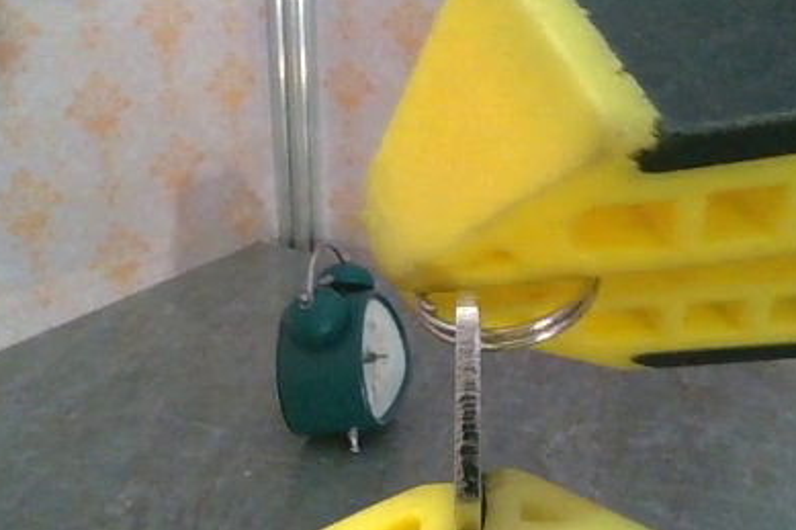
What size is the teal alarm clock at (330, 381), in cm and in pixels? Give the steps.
Real size ~ 9.4 cm
Edge pixels: (305, 435), (376, 287)
Size in pixels = sqrt((376 - 305)**2 + (435 - 287)**2) = 164 px
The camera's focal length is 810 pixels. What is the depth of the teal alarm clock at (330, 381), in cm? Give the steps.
Distance = focal length * real size / size in pixels = 810 * 9.4 / 164 = 46.4 cm
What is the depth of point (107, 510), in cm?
41.7
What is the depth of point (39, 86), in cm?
57.8
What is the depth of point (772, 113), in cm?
6.7
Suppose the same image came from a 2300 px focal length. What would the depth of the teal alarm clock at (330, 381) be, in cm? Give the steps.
Distance = focal length * real size / size in pixels = 2300 * 9.4 / 164 = 131.8 cm
